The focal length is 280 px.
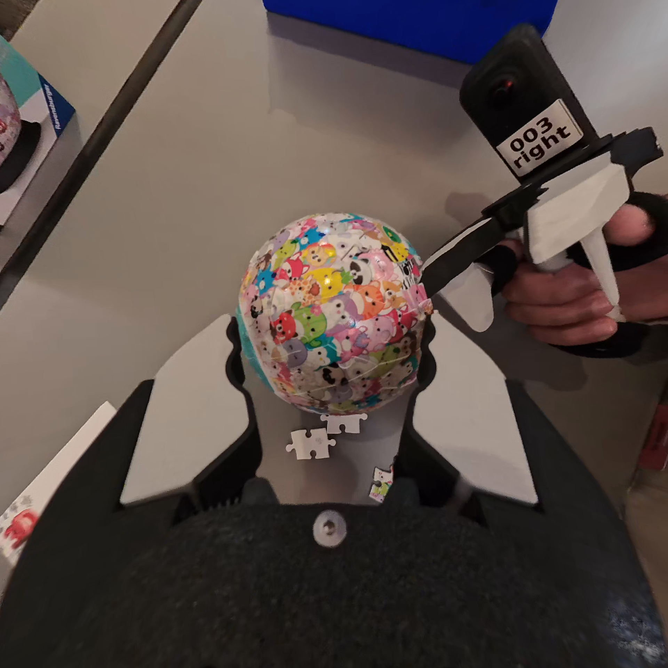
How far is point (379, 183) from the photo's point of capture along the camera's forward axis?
277 mm

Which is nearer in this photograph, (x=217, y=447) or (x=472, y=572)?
(x=472, y=572)

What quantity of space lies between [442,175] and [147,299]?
1.019 feet

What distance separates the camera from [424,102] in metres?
0.287

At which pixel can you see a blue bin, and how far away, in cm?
[408,25], 27.5 cm

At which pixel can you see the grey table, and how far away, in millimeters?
[188,202], 283 millimeters

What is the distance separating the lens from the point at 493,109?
182mm

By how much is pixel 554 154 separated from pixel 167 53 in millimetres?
401

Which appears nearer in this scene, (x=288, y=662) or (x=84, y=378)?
(x=288, y=662)

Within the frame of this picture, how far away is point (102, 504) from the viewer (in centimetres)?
5.6

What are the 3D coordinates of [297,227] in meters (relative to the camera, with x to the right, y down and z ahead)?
(-0.018, -0.053, 0.140)

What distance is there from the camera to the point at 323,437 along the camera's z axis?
24.3 cm

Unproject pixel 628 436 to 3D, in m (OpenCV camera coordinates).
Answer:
(0.246, 0.085, 0.233)

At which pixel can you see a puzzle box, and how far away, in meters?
[32, 126], 0.277 meters

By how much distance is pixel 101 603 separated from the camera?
0.041 meters

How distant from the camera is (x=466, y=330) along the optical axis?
0.252 meters

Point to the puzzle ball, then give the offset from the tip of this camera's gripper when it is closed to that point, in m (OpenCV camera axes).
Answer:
(331, 311), offset (0.000, 0.000, -0.022)

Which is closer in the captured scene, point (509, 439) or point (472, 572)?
point (472, 572)

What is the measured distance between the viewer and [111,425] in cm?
7.2

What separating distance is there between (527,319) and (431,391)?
0.162 meters

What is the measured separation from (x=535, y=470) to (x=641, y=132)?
0.165m
